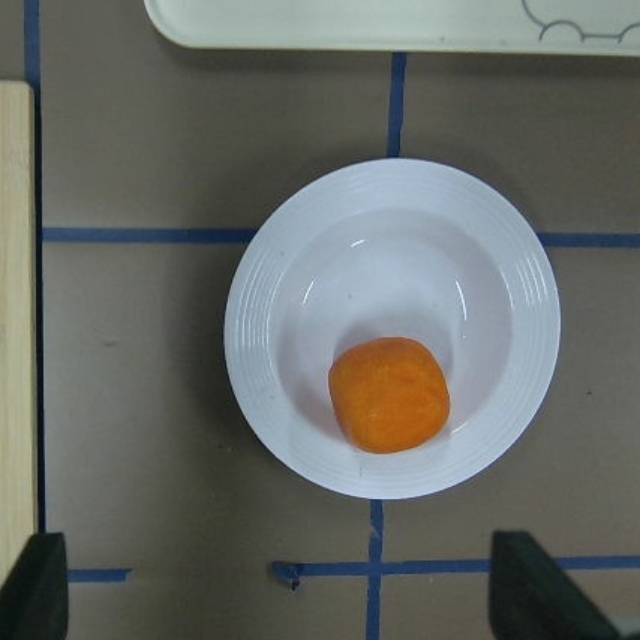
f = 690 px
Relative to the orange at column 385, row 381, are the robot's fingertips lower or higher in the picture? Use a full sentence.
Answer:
In the picture, the robot's fingertips appear lower than the orange at column 385, row 381.
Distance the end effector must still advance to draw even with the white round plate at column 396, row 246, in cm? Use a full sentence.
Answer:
The approach depth from the fingertips to the white round plate at column 396, row 246 is about 31.5 cm.
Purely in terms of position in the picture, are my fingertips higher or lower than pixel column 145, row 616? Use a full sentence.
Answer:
The fingertips are higher in the picture.
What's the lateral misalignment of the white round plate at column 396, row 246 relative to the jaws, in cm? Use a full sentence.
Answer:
For the fingers to line up with the white round plate at column 396, row 246, the hand should shift 10.4 cm right.
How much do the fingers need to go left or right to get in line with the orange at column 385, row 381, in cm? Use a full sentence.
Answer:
The arm's lateral step to align the jaws with the orange at column 385, row 381 is 8.7 cm right.
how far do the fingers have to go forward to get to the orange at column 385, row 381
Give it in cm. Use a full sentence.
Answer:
Measured along the approach axis, the fingertips are short of the orange at column 385, row 381 by 26.2 cm.
